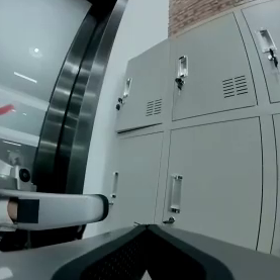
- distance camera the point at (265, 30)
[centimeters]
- 33.6 centimeters
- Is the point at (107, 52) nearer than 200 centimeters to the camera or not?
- yes
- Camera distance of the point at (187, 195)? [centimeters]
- 39.6 centimeters
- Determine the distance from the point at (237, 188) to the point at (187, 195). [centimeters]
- 14.0 centimeters
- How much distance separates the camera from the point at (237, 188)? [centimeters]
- 30.7 centimeters
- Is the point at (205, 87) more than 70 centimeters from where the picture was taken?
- no
